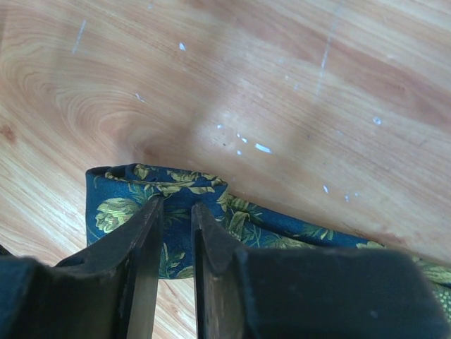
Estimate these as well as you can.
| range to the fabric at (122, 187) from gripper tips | 1.1 inches. |
